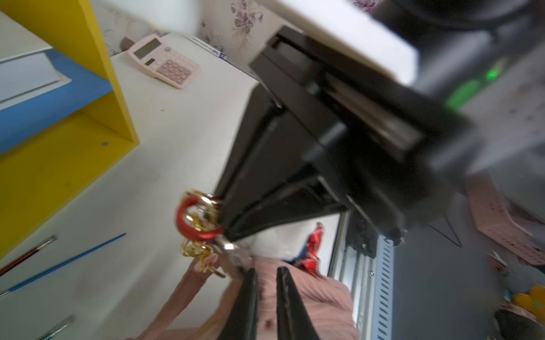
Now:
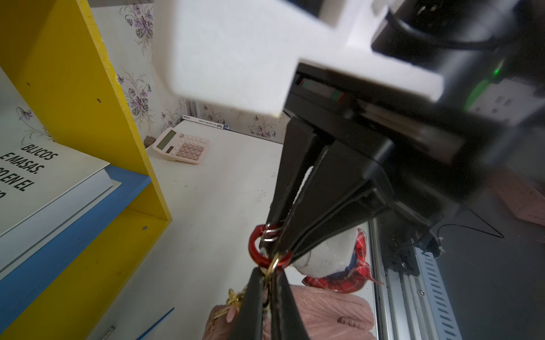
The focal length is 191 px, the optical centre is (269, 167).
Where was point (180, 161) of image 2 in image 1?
[161, 80]
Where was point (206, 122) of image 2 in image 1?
[200, 43]
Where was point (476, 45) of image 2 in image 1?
moved
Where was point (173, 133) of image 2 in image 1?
[157, 42]
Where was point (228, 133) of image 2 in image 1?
[224, 63]
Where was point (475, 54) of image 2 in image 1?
moved
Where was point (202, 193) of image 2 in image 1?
[180, 123]
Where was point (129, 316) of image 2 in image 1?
[74, 231]
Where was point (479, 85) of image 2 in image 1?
moved
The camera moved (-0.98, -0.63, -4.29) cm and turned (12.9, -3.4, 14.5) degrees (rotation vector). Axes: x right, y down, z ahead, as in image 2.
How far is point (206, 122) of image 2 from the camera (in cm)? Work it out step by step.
Same point in image 1: (200, 43)
Lens distortion: small, but non-square pixels can throw off triangulation
Estimated depth ≈ 76.1 cm
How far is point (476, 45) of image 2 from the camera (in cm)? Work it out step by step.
Same point in image 1: it moved, so can't triangulate
Estimated depth ≈ 7.1 cm
